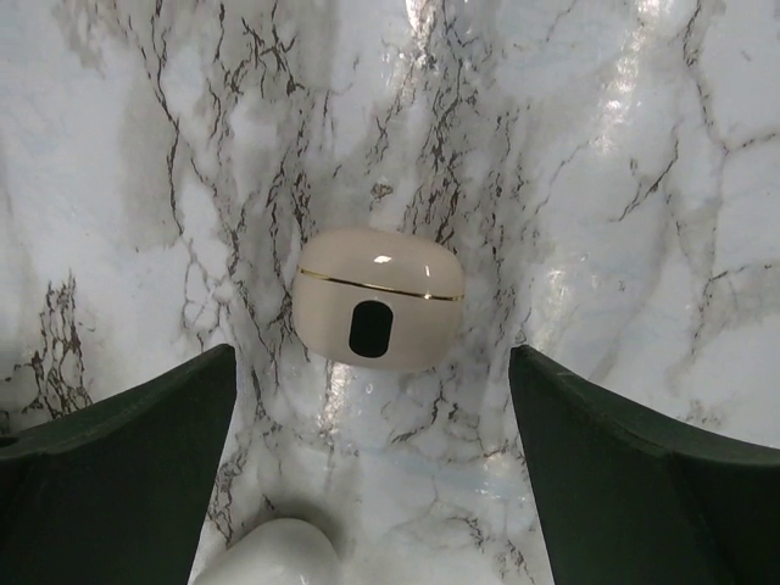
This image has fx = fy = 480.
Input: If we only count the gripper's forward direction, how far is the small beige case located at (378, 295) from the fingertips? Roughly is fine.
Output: 1 cm
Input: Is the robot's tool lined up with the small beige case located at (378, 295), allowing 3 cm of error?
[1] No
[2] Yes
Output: 2
